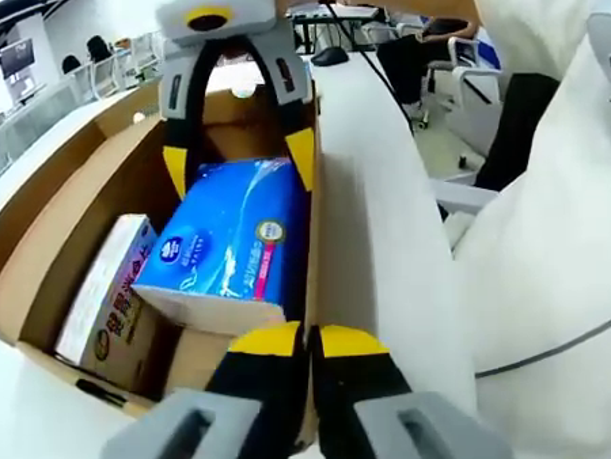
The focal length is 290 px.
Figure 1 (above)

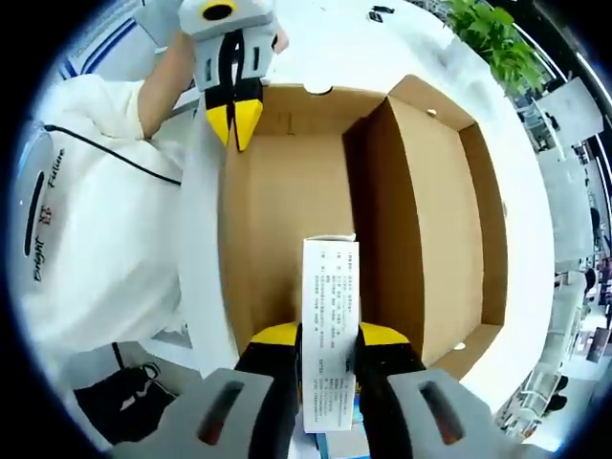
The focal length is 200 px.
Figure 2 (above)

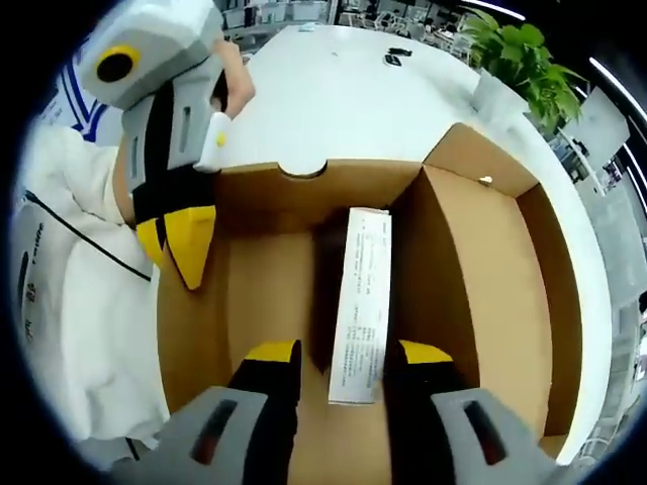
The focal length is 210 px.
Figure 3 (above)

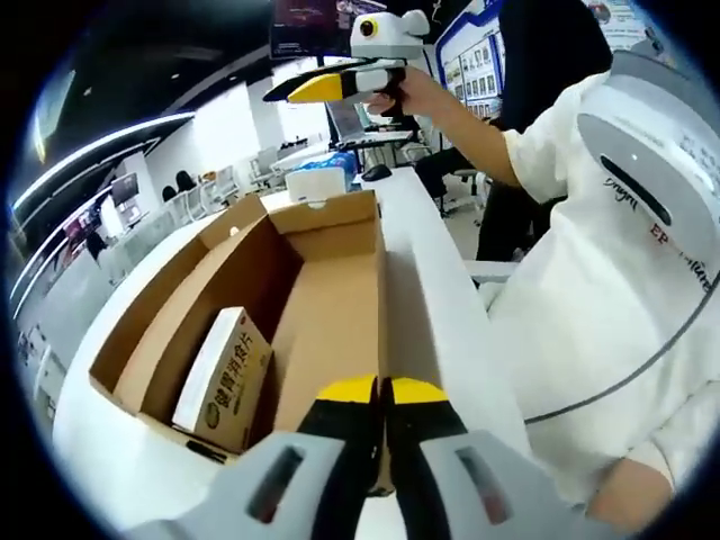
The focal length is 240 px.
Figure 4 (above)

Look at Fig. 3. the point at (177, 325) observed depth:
0.086 meters
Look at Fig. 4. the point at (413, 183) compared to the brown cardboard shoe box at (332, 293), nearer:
The brown cardboard shoe box at (332, 293)
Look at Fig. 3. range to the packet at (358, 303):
0.104 meters
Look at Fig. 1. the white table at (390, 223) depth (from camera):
0.248 meters
